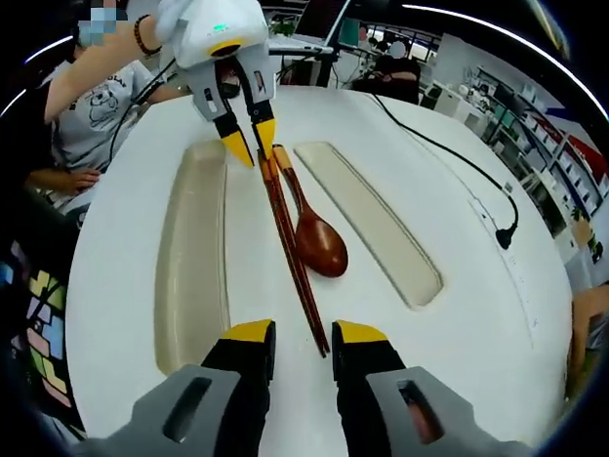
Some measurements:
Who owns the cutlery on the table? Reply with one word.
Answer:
Unknown
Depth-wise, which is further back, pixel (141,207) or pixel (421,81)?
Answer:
Pixel (421,81), by depth.
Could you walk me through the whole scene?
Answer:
A white table holds a reddish-brown spoon and a pair of chopsticks lying between two long, shallow beige trays. A gripper with yellow-tipped jaws reaches in from the bottom, and a hand holds another yellow-tipped gripper over the utensils from the top. People, shelves and desks can be seen around the room behind the table.
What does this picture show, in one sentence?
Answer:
It shows a white table with a spoon, chopsticks and two narrow trays, with yellow-tipped grippers at the top and bottom of the view.
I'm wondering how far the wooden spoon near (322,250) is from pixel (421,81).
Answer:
Close to 365 cm.
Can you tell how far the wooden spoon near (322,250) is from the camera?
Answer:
Close to 16 cm.
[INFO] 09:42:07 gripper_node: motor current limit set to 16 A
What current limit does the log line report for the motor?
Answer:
The log line reports a motor current limit of 16 A.
